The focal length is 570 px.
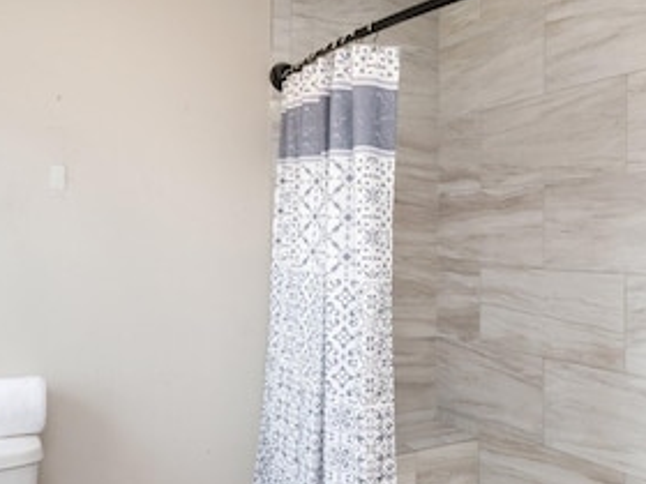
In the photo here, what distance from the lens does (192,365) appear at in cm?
200

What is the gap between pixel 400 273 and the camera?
2.39 m

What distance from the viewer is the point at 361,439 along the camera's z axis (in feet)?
4.88

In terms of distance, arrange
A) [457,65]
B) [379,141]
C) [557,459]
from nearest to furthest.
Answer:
[379,141] < [557,459] < [457,65]

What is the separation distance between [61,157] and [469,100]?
1556 mm

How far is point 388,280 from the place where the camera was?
1515 millimetres

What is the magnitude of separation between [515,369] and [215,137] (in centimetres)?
137

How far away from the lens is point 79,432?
71.0 inches

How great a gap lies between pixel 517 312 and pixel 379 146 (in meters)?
0.96

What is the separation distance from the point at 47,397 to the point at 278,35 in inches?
58.3

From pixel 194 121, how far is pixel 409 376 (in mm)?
1340

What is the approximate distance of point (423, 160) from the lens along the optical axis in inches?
96.3

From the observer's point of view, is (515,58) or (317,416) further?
(515,58)

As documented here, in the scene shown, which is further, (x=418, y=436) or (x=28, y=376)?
(x=418, y=436)

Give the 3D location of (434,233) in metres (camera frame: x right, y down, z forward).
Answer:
(0.47, -0.04, 2.47)

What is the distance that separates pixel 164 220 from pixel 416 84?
1213mm

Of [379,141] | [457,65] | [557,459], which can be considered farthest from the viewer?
[457,65]

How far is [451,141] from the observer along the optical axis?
2410mm

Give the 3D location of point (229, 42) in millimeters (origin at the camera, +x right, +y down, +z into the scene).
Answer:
(-342, -723, 2041)

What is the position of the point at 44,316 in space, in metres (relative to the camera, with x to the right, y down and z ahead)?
(-0.87, 0.23, 1.75)

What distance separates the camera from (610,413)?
1813mm

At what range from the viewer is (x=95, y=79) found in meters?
1.81

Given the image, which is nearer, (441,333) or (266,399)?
(266,399)
